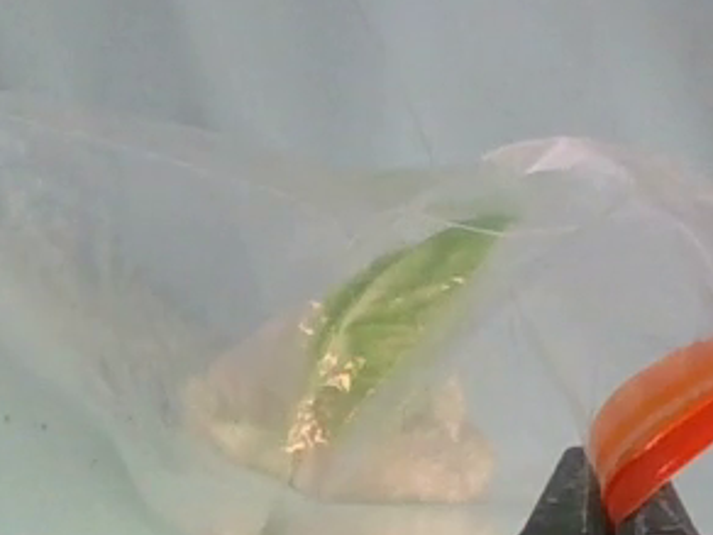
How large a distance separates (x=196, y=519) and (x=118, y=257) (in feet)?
0.311

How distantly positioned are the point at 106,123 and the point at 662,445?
12.71 inches

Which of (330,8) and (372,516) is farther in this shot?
(330,8)

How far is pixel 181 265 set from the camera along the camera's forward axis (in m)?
0.401

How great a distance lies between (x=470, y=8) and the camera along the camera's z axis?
48.8cm

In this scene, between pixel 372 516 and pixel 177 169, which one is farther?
pixel 177 169

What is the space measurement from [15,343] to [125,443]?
0.048m

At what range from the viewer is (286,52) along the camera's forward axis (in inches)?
17.63

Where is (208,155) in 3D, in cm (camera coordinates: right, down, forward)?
(-5.1, -4.1, 42.0)

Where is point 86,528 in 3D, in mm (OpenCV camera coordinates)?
(-88, 89, 382)

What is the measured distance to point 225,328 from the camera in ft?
1.289

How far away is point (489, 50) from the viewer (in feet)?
1.603

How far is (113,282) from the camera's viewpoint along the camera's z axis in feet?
1.301

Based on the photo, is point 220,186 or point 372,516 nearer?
point 372,516

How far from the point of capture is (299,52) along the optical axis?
0.451 meters

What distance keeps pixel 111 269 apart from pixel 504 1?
0.220 metres

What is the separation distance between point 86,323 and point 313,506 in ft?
0.329

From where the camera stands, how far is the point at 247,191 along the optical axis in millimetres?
414

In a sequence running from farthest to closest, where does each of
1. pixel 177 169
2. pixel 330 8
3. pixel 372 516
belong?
1. pixel 330 8
2. pixel 177 169
3. pixel 372 516

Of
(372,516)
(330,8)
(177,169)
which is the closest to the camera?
(372,516)

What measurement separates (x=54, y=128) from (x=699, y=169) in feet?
0.987

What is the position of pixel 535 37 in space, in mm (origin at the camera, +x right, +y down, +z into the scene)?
(85, -109, 500)

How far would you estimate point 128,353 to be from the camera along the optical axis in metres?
0.393
